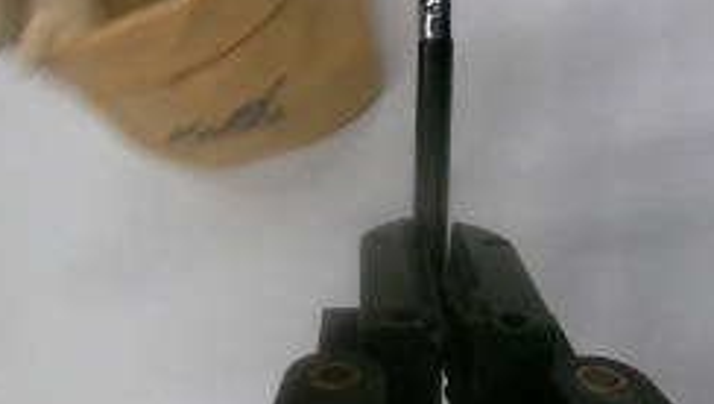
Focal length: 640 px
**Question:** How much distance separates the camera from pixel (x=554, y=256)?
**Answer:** ~0.161m

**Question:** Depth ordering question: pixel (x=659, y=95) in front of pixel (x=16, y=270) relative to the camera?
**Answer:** yes

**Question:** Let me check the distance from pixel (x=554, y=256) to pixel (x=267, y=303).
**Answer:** ~0.083m

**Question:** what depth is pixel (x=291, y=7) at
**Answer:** ~0.141m

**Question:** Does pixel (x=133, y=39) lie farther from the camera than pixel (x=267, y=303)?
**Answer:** no

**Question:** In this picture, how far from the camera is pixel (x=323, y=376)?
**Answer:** ~0.070m

